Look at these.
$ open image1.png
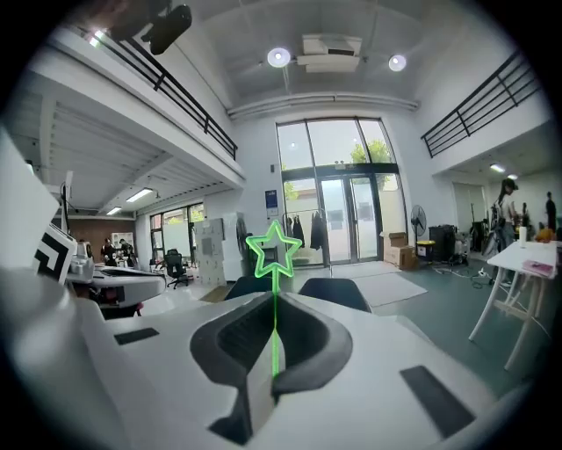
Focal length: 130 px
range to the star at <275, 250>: 3.07 metres
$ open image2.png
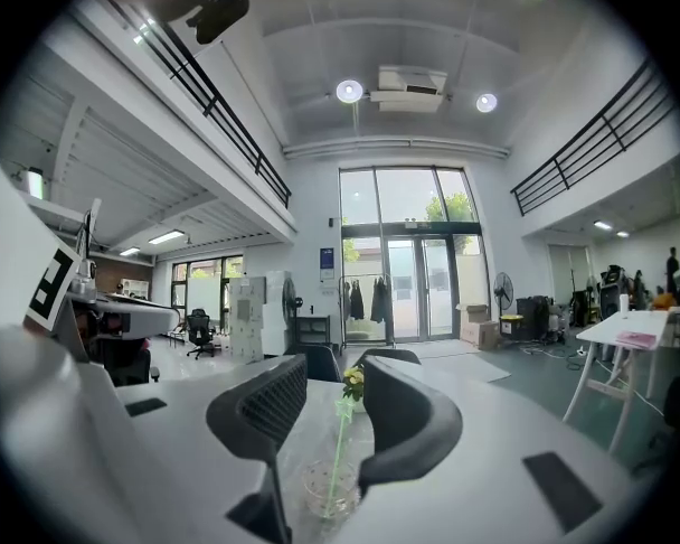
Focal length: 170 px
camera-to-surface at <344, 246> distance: 3.73 metres
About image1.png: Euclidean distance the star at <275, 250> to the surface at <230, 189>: 2.06 metres
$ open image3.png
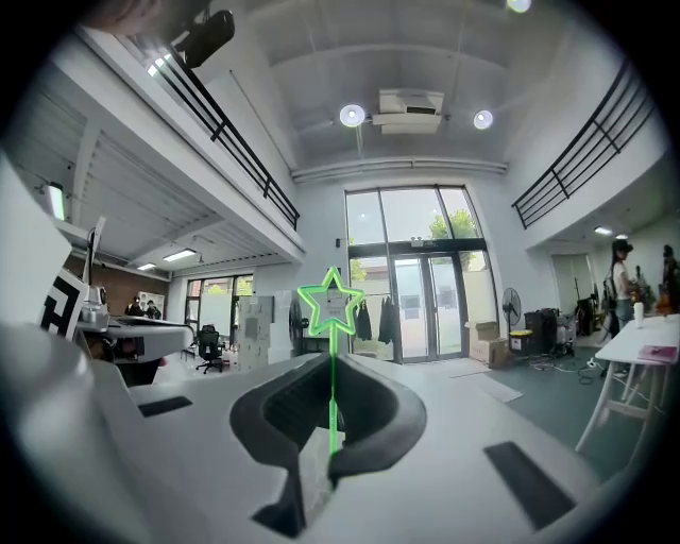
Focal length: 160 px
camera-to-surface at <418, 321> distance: 3.11 metres
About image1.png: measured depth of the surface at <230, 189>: 3.47 metres
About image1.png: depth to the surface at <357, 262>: 3.16 metres
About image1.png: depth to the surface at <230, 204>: 3.46 metres
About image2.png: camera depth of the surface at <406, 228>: 3.62 metres
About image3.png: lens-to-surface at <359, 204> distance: 3.96 metres
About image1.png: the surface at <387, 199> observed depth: 3.06 metres
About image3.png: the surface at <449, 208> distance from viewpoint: 3.54 metres
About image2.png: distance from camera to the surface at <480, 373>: 1.63 metres
